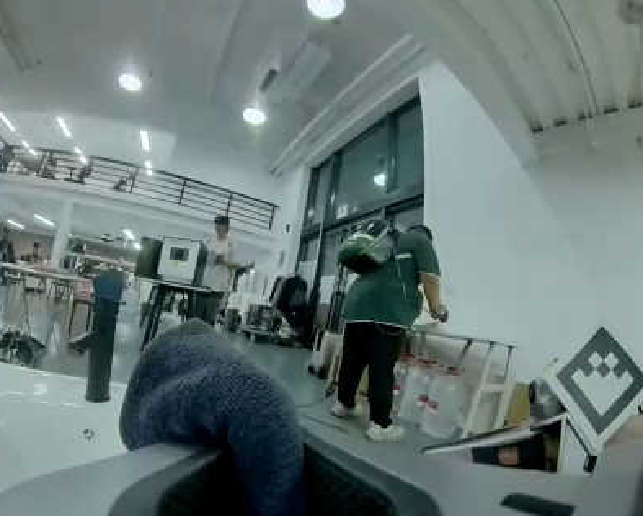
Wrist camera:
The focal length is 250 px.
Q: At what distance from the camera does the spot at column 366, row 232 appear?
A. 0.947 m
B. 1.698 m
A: B
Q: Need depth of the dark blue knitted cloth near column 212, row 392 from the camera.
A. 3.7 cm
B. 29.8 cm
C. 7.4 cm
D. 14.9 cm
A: C
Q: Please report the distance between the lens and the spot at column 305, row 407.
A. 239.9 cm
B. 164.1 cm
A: B
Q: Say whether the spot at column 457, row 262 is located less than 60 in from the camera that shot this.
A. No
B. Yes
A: A
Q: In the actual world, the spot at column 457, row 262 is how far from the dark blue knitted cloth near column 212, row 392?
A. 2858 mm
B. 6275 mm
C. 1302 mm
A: A
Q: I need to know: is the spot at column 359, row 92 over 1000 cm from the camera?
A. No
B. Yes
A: A
